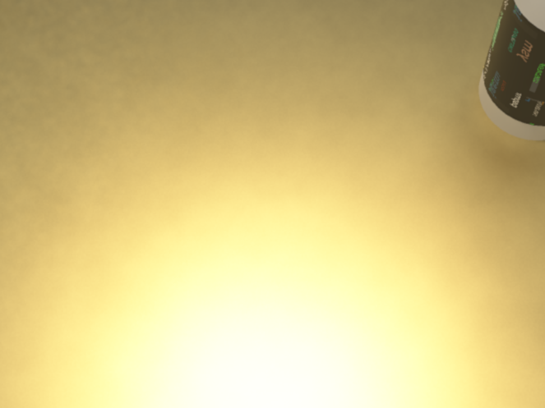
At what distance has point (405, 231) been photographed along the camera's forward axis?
1.456 feet

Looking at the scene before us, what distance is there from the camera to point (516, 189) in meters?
0.449

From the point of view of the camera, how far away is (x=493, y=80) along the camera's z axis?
1.445 feet

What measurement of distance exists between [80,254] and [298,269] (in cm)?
10.5

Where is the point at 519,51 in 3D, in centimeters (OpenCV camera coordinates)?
(10.6, -6.6, 40.3)

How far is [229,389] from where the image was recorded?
1.373ft

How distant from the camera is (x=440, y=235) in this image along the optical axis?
442 millimetres

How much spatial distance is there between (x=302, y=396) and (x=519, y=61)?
17.5cm

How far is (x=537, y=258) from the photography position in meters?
0.435

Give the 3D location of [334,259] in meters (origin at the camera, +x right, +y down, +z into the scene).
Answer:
(0.029, 0.026, 0.440)

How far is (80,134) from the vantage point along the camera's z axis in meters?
0.474

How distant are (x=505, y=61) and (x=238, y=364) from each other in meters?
0.181

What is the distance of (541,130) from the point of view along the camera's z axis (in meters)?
0.449

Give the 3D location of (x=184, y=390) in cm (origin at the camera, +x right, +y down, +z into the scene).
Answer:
(-3.9, 8.4, 41.9)

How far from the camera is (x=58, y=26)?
500 mm
